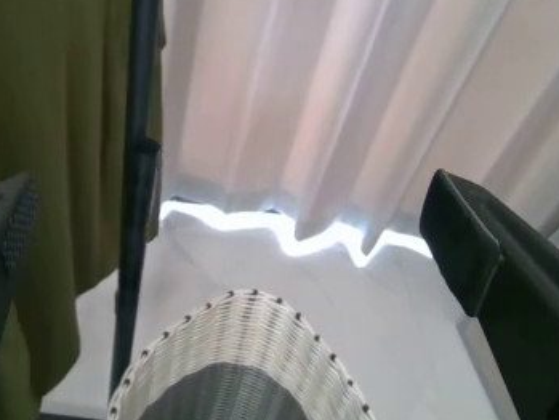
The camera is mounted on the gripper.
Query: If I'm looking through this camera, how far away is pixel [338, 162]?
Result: 132.4 centimetres.
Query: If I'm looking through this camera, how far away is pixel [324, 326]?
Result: 129.7 centimetres.
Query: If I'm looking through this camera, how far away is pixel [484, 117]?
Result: 129.7 centimetres.
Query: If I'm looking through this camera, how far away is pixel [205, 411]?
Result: 87.0 centimetres.
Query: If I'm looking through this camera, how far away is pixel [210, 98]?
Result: 122.8 centimetres.
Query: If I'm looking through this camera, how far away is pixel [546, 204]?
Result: 129.4 centimetres.
